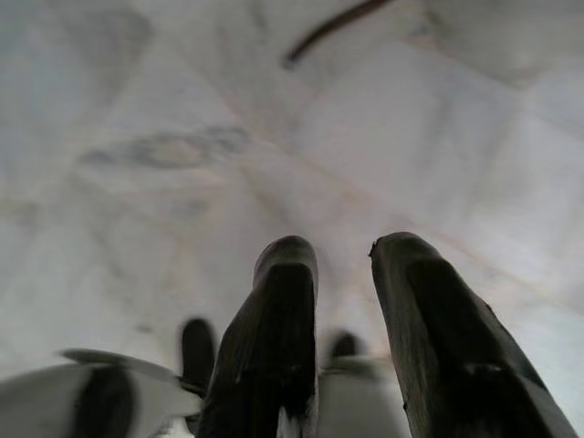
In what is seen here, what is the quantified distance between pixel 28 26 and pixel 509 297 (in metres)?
1.24

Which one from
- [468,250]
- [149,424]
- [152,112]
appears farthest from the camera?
[152,112]

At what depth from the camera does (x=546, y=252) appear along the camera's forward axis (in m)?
0.58

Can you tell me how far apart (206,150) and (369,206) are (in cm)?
35.2

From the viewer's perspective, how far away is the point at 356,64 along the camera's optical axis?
756mm

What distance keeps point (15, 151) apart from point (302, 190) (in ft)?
2.38

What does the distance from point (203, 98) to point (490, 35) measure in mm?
643

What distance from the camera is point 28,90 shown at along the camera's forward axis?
890mm

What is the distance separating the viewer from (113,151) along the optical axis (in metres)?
0.82

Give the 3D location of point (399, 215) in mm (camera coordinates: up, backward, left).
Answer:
(1, -637, -188)

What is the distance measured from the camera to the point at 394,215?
638 millimetres

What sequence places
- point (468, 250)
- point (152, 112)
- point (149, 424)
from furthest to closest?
point (152, 112) → point (468, 250) → point (149, 424)

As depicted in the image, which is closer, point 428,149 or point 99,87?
point 428,149

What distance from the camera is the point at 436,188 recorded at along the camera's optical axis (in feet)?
2.08

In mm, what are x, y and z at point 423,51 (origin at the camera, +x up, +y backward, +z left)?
(354, -774, -283)

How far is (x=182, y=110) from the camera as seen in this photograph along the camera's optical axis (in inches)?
31.41

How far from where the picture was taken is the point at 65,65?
0.88 m

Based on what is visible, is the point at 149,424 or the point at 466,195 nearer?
the point at 149,424

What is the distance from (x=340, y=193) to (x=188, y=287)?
0.34 metres

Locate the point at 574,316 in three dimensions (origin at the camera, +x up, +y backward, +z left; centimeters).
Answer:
(-15.4, -55.8, -43.7)

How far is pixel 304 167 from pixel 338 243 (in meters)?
0.16

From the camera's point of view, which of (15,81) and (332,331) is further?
(15,81)

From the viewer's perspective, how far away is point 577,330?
0.55m
